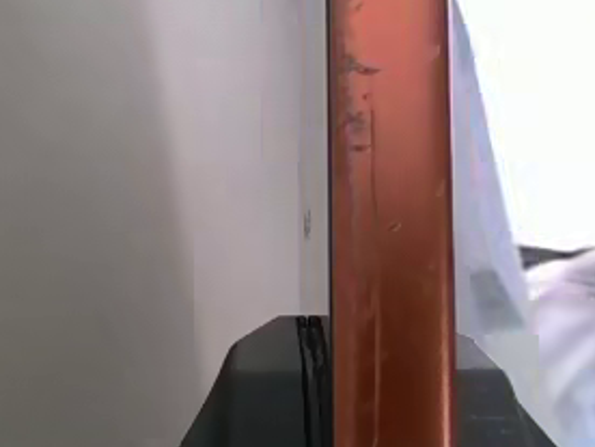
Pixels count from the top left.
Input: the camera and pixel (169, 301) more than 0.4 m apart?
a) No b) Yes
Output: a
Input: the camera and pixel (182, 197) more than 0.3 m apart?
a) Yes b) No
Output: b
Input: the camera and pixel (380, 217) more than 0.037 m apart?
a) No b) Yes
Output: b
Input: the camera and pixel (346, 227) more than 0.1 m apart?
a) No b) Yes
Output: a
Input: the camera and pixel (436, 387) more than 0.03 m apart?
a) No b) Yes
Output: b
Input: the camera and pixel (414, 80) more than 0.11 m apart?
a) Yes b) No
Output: b
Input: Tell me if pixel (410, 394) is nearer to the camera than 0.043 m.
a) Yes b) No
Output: b
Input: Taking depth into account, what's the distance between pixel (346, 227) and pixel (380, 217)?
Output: 0.003 m
